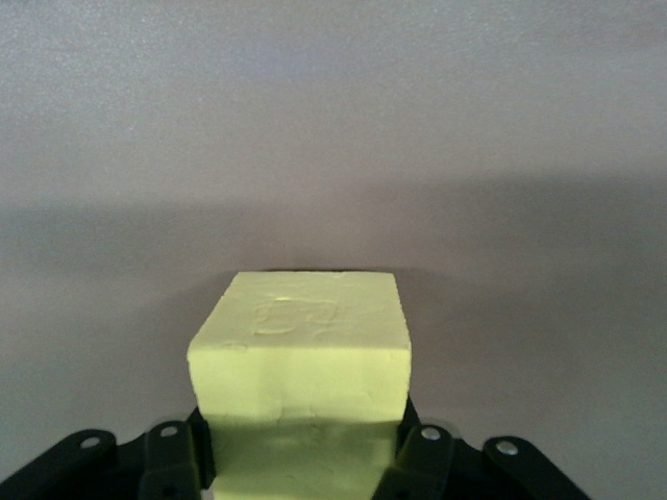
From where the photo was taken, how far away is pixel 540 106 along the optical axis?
0.518 feet

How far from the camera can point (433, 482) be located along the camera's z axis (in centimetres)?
8.7

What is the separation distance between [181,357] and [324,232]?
91mm

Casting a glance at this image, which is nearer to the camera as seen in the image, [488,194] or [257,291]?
[257,291]

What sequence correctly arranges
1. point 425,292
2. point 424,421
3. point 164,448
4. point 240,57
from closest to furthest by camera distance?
1. point 164,448
2. point 240,57
3. point 425,292
4. point 424,421

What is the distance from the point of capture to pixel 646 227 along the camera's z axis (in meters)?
0.17

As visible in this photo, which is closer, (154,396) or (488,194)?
(488,194)

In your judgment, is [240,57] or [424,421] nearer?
[240,57]

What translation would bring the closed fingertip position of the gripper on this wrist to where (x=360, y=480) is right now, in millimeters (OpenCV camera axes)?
(18, 11, -34)

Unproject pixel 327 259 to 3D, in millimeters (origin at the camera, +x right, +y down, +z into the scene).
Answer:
(-4, 2, 176)

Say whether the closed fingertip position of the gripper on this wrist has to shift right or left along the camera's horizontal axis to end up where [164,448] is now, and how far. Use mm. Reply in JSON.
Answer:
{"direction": "left", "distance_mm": 35}

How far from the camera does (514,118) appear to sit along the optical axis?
0.16 meters

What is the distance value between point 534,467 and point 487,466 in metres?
0.01

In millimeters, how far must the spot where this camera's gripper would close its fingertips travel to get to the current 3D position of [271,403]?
49

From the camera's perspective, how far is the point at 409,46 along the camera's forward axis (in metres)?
0.15

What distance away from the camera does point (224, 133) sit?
158 mm

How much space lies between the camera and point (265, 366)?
0.12 meters

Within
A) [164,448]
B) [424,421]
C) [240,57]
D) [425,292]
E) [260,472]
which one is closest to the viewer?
[164,448]

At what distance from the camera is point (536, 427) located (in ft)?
0.67

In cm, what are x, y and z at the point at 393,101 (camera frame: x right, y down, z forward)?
(2.2, -5.9, 15.6)

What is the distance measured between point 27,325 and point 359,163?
0.544 ft

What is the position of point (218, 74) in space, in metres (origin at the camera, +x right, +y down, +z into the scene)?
(-0.045, -0.068, 0.152)

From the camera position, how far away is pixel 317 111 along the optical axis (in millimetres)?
157

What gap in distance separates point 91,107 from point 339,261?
0.12m

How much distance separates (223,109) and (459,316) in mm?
134

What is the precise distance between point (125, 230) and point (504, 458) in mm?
161

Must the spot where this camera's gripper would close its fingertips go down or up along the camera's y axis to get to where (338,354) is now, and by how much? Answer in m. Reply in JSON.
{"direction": "up", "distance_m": 0.034}
